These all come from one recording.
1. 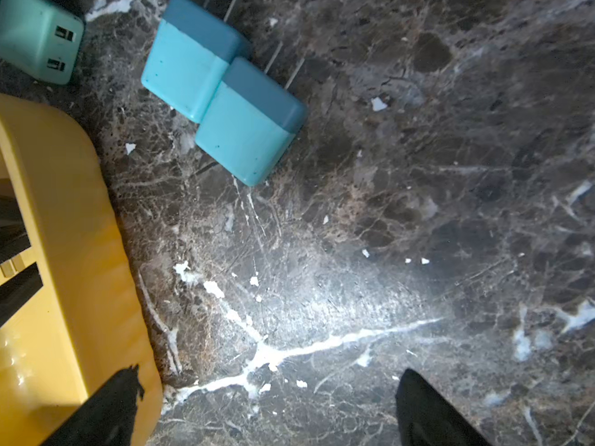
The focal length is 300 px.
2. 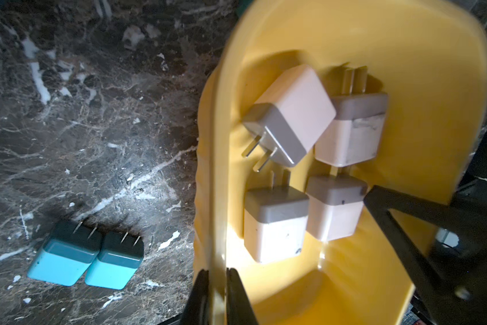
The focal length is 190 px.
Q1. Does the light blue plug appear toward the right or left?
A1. Left

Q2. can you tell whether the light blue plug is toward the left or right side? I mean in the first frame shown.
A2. Left

